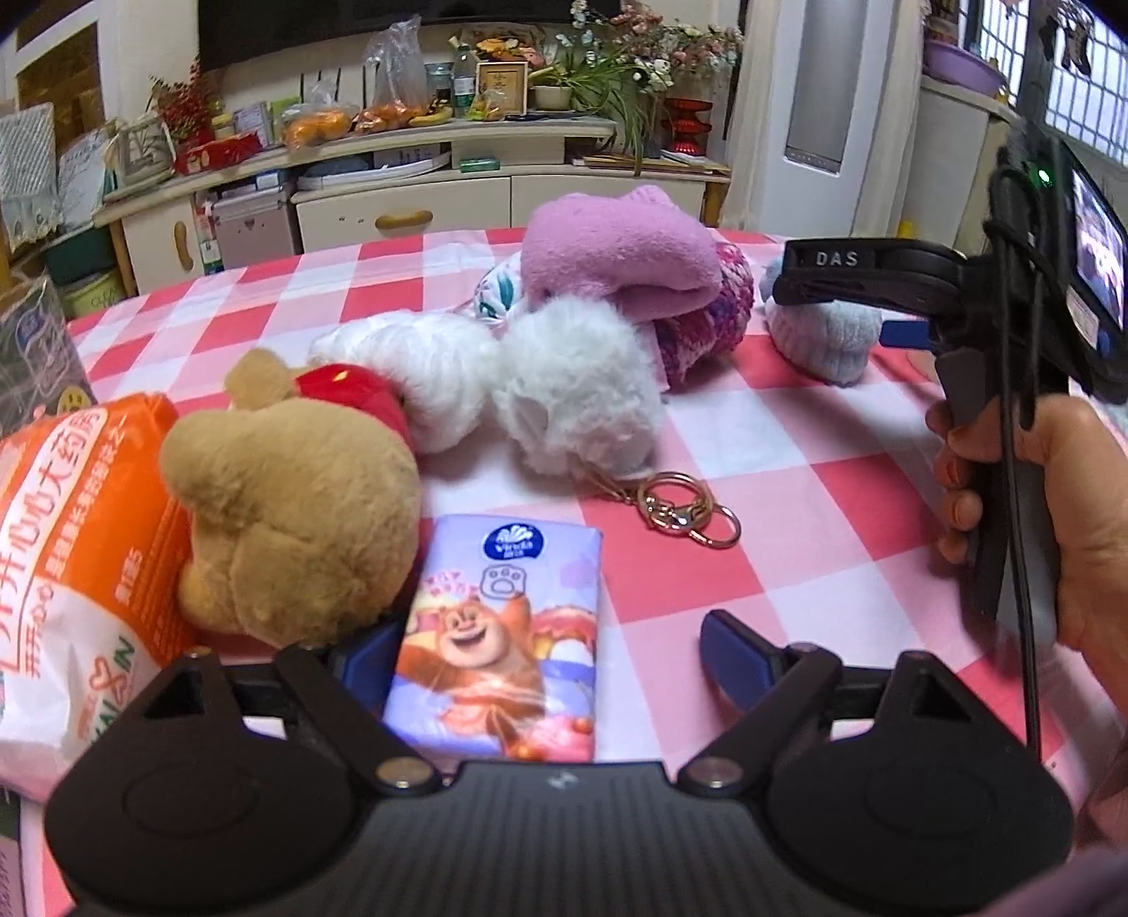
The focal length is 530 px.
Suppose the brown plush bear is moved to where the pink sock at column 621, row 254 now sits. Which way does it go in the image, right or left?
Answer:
right
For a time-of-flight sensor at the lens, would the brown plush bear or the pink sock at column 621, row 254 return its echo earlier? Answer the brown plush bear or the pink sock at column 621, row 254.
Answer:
the brown plush bear
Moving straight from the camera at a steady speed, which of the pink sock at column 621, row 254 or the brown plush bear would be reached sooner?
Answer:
the brown plush bear
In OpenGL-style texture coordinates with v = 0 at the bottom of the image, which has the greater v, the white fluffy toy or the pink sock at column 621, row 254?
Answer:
the pink sock
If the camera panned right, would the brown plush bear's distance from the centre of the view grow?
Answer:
yes
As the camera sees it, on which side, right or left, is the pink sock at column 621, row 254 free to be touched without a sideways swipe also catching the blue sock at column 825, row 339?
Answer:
left
